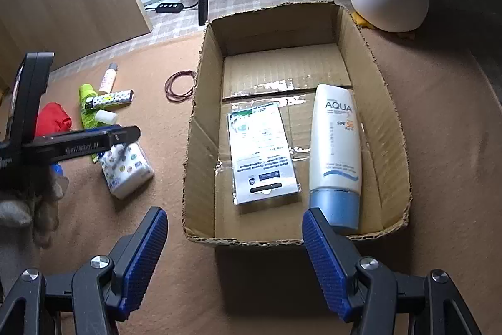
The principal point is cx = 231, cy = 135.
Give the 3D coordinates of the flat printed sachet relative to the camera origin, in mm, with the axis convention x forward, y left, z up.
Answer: (243, -26, -11)
